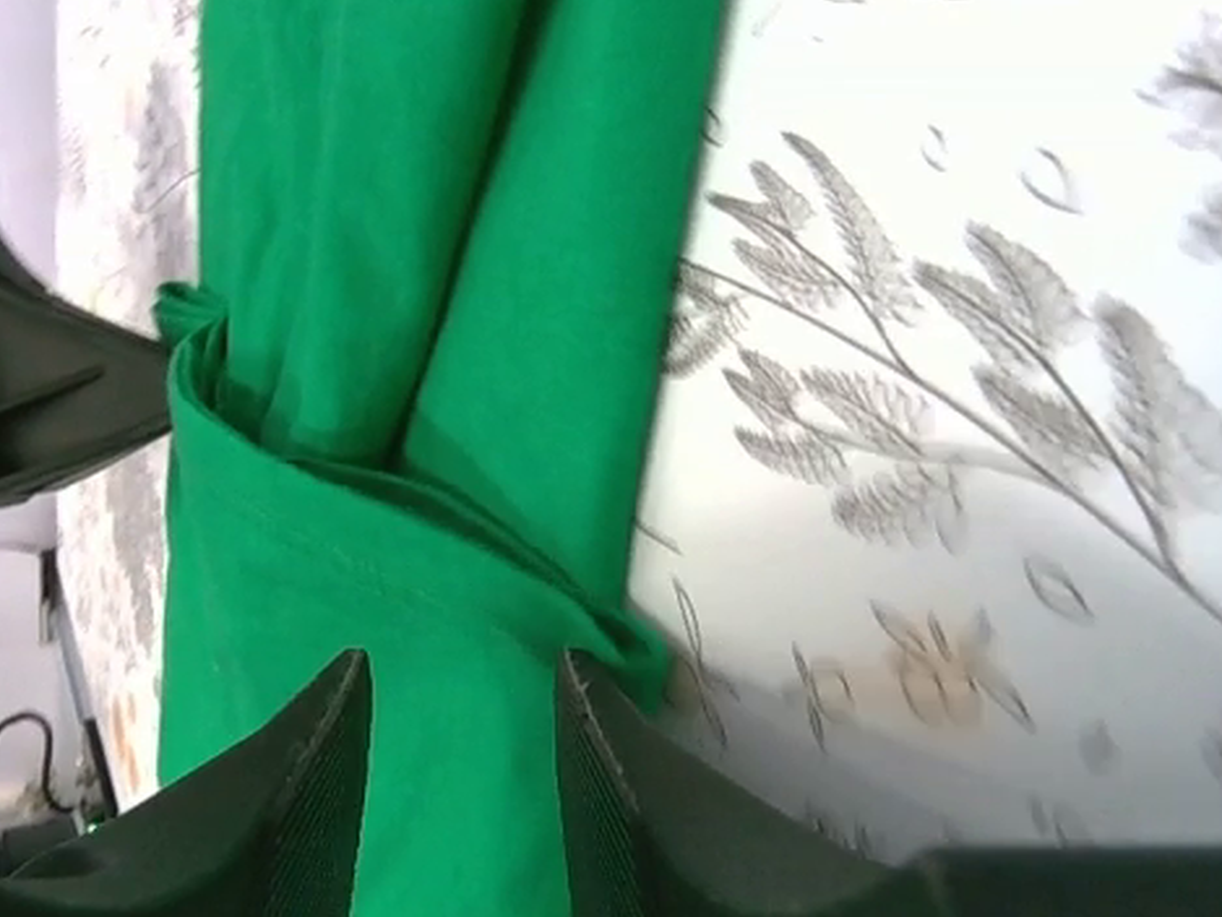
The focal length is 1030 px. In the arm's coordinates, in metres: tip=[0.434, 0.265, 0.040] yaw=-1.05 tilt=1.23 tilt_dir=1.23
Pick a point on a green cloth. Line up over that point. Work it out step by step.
Green cloth: pixel (454, 89)
Spot straight below the gripper: (539, 660)
Gap right in the image ≈ -0.013 m
Gap up in the image ≈ 0.087 m
Image right, in the arm's axes = (cos(yaw), sin(yaw)) = (cos(-1.05), sin(-1.05)) = (0.498, -0.867)
Image up, in the arm's axes = (-sin(yaw), cos(yaw)) = (0.867, 0.498)
Move = gap right * image right + gap up * image up = -0.013 * (0.498, -0.867) + 0.087 * (0.867, 0.498) = (0.069, 0.055) m
New position = tip + move = (0.434, 0.265) + (0.069, 0.055) = (0.503, 0.320) m
Distance to move = sqrt(0.069^2 + 0.055^2) = 0.088 m
Lined up already (within 0.02 m)? 0.088 >= 0.02, so no
